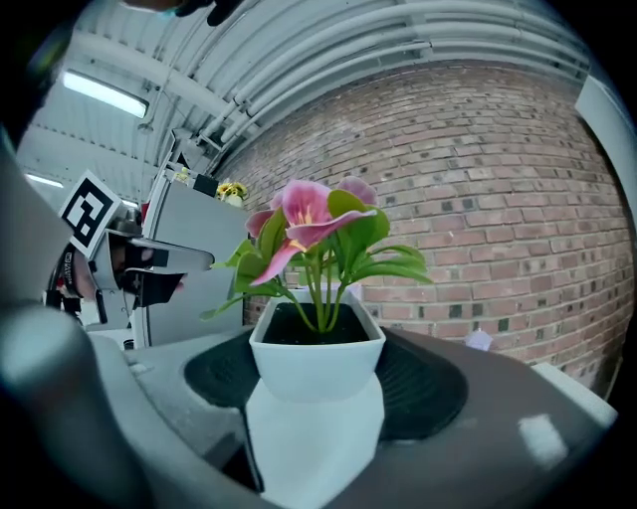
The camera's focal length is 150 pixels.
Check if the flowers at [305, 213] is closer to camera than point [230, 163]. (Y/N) Y.
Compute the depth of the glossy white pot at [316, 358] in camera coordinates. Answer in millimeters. About 62 mm.
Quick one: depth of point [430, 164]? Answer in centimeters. About 46.4 cm.
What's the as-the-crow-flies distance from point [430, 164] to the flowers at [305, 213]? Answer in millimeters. About 681 mm.
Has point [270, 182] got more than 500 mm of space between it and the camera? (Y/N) Y.
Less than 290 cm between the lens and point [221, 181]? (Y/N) Y.
